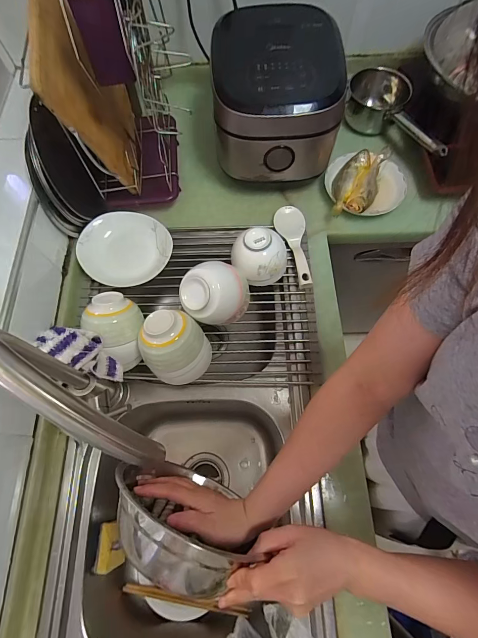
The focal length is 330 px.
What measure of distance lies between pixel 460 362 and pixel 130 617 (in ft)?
2.400

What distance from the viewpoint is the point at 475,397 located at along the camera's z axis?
24.6 cm

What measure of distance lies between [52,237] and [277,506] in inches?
23.22

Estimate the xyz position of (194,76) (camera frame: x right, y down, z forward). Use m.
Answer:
(-0.122, -0.660, 0.894)

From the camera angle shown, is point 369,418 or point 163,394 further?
point 163,394

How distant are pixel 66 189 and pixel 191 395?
510mm

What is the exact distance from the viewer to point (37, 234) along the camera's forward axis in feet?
1.916

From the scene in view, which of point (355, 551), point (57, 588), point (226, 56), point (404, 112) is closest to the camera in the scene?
point (355, 551)

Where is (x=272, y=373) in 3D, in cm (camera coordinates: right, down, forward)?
(6.3, 10.3, 61.6)

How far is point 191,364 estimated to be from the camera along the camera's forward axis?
560 mm

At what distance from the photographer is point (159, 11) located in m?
0.512

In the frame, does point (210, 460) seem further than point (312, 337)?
Yes

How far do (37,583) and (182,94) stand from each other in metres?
1.121

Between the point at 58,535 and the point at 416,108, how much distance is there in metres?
1.112

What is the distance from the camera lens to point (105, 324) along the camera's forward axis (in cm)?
54.9

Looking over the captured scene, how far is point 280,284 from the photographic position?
679 millimetres

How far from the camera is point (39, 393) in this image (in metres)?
0.233

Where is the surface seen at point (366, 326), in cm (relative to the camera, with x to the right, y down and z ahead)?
(55.7, 3.2, 143.6)

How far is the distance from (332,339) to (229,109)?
463 millimetres

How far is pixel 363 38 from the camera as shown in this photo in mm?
1048

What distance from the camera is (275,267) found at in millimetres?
633

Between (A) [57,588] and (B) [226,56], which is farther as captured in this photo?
(B) [226,56]

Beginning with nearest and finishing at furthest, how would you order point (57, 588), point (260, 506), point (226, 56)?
point (260, 506), point (57, 588), point (226, 56)
